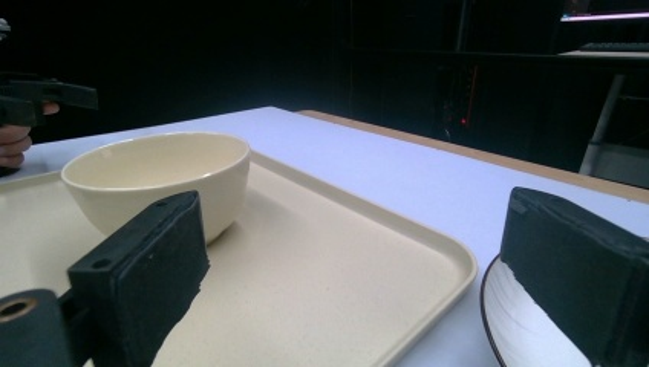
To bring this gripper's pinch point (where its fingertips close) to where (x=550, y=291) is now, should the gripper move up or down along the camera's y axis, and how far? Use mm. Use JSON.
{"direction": "down", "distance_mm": 19}

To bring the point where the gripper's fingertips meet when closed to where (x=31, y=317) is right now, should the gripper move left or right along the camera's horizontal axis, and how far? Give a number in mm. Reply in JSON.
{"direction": "left", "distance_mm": 52}

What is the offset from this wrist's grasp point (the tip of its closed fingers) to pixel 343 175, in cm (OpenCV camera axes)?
(1.3, -1.6, 25.9)

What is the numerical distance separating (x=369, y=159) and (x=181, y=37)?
0.67 m

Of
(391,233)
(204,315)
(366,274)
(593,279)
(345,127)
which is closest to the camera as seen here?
(593,279)

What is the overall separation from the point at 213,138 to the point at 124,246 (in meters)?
0.24

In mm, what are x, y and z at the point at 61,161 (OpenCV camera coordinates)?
(-329, -28, 415)

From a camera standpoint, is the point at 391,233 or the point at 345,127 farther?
the point at 345,127

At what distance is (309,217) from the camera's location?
28.3 cm

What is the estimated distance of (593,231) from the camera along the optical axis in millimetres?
67

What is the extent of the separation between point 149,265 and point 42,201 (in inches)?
13.56

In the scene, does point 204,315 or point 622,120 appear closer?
point 204,315

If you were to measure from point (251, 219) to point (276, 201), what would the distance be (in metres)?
0.04

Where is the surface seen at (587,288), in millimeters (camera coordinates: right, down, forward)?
(53, 21, 67)

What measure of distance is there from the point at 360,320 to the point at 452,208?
0.16 meters

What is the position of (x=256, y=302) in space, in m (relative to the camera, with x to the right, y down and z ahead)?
(-0.040, 0.070, 0.194)

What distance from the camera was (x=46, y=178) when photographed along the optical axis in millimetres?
345

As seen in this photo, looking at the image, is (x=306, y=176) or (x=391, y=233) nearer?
(x=391, y=233)

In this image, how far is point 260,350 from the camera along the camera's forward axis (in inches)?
6.45

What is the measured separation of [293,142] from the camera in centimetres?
48.1

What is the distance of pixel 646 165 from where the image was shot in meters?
1.28

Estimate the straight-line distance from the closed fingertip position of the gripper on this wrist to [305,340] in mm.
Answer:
95

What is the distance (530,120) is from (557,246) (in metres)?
1.76

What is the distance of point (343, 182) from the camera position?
0.35 m

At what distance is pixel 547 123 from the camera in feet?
4.97

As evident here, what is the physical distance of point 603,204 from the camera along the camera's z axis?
0.30 m

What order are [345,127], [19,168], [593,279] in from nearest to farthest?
[593,279]
[19,168]
[345,127]
